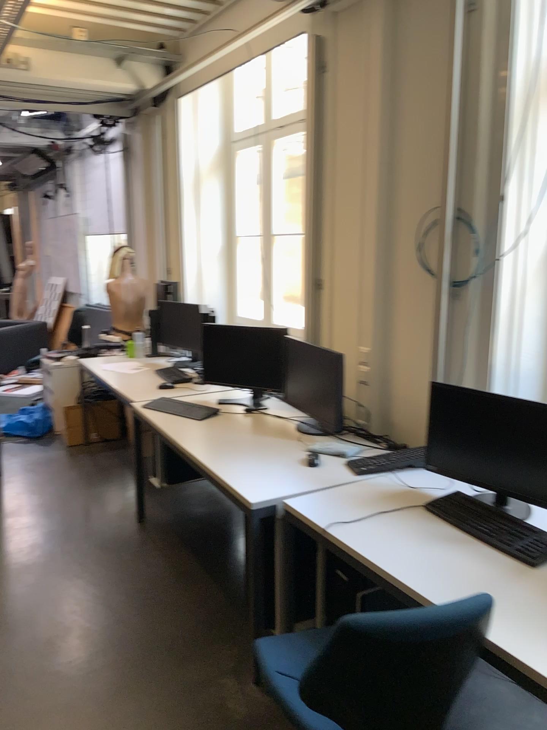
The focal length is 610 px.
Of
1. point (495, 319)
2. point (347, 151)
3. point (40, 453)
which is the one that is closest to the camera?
point (495, 319)

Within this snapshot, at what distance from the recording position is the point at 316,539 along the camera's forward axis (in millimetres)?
1979

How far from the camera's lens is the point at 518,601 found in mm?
1556

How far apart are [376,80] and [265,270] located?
4.09 ft

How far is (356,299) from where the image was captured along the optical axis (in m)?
3.15

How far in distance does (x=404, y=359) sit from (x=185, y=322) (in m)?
2.19

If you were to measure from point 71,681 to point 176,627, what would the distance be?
0.47 meters

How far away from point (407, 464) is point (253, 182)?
308 cm

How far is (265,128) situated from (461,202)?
102 inches

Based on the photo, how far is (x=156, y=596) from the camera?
2.85 meters

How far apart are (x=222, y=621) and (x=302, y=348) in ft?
4.31

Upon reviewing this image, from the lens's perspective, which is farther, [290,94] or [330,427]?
[290,94]

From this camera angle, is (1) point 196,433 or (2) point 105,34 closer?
(1) point 196,433

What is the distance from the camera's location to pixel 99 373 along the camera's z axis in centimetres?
450

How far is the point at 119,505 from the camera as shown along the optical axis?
3.86 meters

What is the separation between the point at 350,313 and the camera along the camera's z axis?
3.20 metres

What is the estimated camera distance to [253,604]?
2.25m

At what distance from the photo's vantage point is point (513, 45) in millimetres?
2373

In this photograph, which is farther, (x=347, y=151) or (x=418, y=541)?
(x=347, y=151)

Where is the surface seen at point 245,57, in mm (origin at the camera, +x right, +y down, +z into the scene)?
(-180, -1971, 3992)

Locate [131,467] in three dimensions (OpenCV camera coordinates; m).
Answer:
(-1.04, 0.82, 4.48)

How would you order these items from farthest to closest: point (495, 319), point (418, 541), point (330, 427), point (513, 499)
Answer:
point (330, 427)
point (495, 319)
point (513, 499)
point (418, 541)

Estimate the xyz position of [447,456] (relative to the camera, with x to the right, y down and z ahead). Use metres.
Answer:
(0.64, 0.36, 2.23)
